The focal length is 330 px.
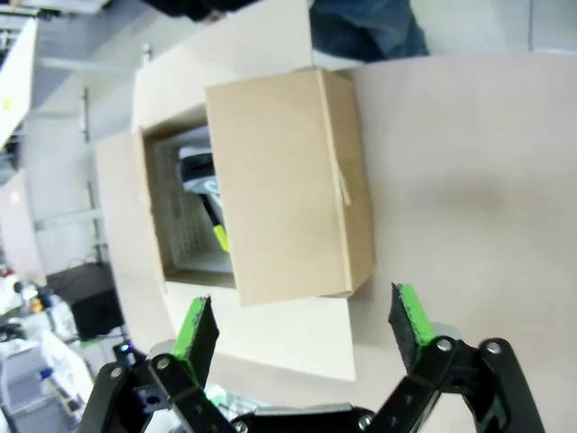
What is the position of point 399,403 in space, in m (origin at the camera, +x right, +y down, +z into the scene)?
(0.030, 0.048, 0.076)

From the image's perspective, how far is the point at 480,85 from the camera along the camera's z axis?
0.311m

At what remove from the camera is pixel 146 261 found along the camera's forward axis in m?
0.533

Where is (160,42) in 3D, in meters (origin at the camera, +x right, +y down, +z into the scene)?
(-0.646, -0.904, 1.391)

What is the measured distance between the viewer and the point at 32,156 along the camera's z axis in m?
1.976

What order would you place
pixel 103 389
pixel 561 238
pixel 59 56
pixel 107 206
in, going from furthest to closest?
1. pixel 59 56
2. pixel 107 206
3. pixel 561 238
4. pixel 103 389

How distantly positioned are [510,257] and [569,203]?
0.337ft

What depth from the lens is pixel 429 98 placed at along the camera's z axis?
338mm

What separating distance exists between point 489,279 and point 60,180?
2.356 m

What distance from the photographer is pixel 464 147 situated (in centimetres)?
33.3

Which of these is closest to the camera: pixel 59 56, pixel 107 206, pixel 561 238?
pixel 561 238

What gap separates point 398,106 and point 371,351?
31.6 centimetres

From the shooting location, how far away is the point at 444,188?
350mm

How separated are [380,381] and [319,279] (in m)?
0.224

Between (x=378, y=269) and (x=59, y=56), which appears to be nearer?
(x=378, y=269)

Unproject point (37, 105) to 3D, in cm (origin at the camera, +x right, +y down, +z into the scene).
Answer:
(-192.6, -89.9, 188.0)

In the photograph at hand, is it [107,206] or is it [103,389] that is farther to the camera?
[107,206]

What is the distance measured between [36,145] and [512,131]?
2768mm

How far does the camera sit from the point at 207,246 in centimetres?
47.0

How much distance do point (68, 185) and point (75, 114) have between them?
1.529 ft

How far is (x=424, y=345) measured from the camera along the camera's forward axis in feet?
0.333

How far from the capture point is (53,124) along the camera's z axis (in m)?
1.810

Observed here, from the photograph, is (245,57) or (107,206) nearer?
(245,57)
